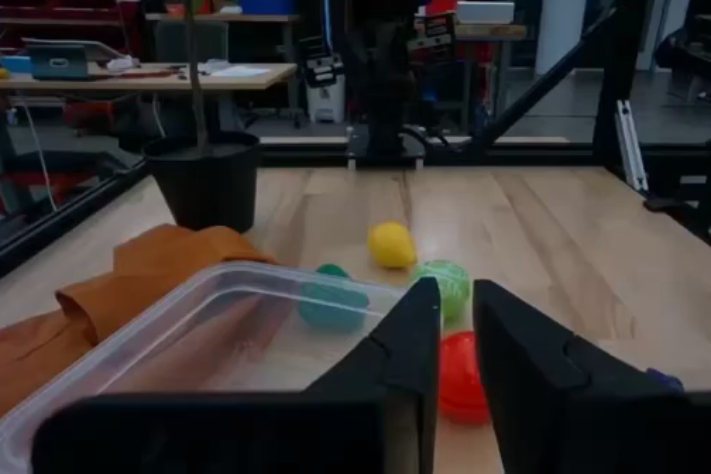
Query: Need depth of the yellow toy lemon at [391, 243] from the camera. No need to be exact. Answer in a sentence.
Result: Measured from the camera, the yellow toy lemon at [391, 243] is 17 inches away.
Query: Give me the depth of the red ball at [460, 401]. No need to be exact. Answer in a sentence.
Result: Relative to the camera, the red ball at [460, 401] sits at a depth of 11 inches.
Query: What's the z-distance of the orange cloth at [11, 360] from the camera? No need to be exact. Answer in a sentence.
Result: Looking through the camera, the orange cloth at [11, 360] is about 12 inches away.
